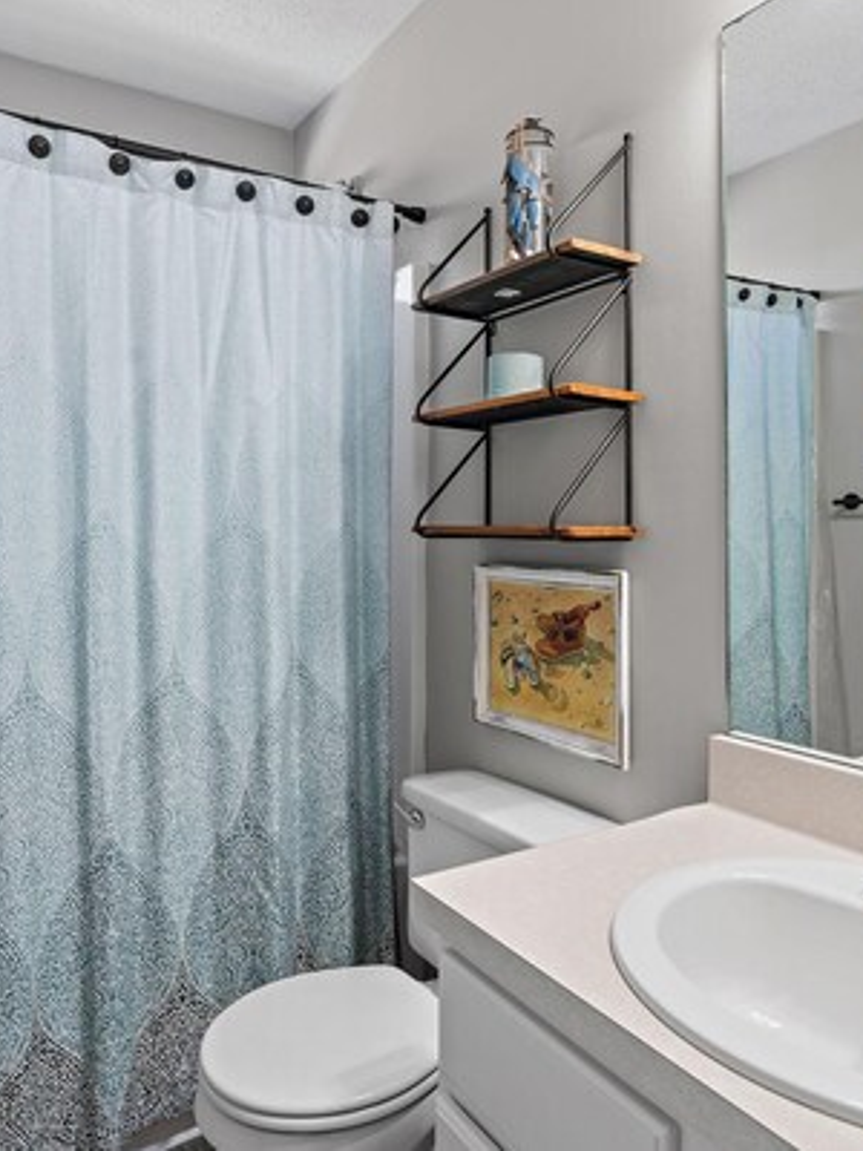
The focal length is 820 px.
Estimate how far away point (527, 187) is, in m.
1.400
